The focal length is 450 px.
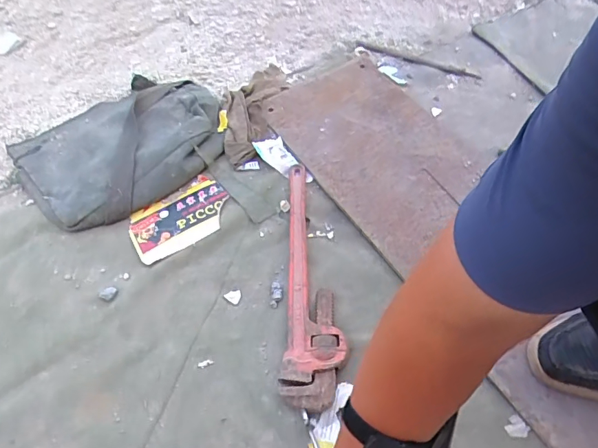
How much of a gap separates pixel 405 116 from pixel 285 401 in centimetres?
51.1

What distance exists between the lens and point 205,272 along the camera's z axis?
2.248ft

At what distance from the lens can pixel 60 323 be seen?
642mm

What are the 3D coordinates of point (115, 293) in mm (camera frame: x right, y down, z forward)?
(-267, 101, 662)

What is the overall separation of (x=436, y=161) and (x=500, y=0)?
1.586ft

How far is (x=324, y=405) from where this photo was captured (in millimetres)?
562

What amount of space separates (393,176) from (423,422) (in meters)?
0.472

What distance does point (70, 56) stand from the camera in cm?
100.5

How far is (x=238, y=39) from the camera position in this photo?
38.15 inches

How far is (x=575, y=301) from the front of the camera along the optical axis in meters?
0.239

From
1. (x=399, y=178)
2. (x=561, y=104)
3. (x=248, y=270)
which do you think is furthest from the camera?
(x=399, y=178)

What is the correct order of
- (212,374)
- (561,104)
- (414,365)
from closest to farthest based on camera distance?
1. (561,104)
2. (414,365)
3. (212,374)

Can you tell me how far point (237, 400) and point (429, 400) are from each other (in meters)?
0.317

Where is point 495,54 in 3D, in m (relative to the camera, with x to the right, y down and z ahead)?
(0.370, -0.319, 0.852)

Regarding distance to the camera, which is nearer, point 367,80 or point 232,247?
point 232,247

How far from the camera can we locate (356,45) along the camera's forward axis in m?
0.927

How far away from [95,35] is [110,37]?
34 millimetres

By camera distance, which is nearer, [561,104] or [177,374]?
[561,104]

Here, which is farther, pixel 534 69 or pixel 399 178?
pixel 534 69

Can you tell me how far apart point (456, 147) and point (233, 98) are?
404 mm

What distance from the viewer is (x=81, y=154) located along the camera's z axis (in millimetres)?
808

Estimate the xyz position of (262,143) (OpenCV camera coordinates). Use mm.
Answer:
(-63, -138, 783)

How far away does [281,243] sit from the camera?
69.6 centimetres
